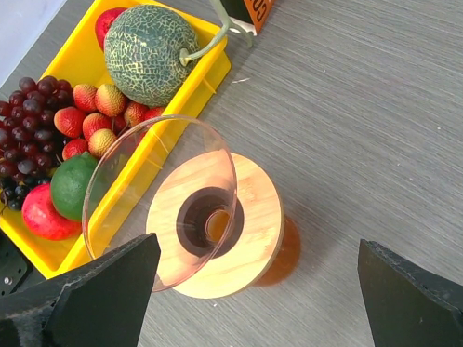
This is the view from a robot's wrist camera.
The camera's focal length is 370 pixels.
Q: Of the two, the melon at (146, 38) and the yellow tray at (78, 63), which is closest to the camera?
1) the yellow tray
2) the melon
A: 2) the melon
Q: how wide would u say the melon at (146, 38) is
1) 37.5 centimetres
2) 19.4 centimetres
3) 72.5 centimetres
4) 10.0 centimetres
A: 4) 10.0 centimetres
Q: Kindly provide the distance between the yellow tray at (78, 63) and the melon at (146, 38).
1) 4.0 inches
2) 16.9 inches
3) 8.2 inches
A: 3) 8.2 inches
